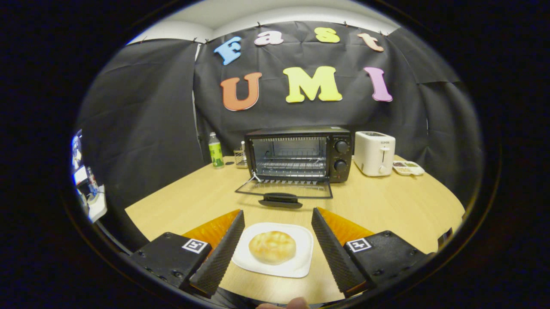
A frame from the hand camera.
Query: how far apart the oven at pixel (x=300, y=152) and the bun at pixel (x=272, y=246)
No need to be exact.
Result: 527 mm.
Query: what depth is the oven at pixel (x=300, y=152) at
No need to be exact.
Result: 652 mm.
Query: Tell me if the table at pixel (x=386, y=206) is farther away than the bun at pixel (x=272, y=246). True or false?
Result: True.
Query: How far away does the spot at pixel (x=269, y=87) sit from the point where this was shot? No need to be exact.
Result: 783 mm.
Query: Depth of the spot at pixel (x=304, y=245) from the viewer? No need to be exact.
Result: 200 mm.
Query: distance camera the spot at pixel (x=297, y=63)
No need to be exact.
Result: 707 mm.
